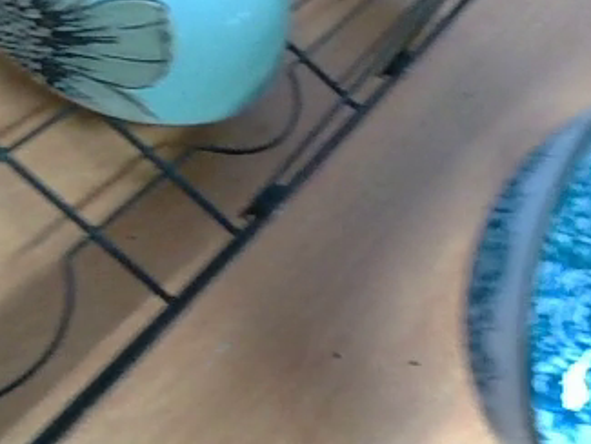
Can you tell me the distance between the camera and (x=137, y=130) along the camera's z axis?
0.268 metres

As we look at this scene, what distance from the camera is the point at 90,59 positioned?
219mm

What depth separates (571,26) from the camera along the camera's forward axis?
47.1 cm

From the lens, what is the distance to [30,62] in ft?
0.731

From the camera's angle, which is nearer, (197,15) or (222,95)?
(197,15)

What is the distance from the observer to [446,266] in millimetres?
309

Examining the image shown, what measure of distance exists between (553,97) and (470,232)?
137 millimetres

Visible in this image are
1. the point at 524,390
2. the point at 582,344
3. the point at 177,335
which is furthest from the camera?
the point at 177,335

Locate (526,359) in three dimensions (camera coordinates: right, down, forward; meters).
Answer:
(0.044, 0.026, 0.136)

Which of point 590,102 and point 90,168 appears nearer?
point 90,168

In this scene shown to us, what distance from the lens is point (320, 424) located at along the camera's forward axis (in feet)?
0.791

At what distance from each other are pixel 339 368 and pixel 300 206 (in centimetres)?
6.8

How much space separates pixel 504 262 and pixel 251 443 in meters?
0.118

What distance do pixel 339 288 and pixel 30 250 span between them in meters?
0.114

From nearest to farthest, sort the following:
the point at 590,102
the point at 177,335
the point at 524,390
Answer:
the point at 524,390 → the point at 177,335 → the point at 590,102

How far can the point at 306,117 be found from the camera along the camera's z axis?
0.313m

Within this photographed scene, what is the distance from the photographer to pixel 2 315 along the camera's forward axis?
21.0cm

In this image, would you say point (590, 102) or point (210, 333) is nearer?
point (210, 333)

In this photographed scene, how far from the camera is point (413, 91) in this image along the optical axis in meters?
0.359

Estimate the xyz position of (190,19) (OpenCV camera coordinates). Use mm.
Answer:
(-32, -61, 221)

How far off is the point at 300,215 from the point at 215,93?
66 millimetres

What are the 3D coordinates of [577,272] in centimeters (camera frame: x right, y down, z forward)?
(7.9, 1.4, 20.0)

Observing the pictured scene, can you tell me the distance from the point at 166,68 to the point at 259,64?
38 millimetres
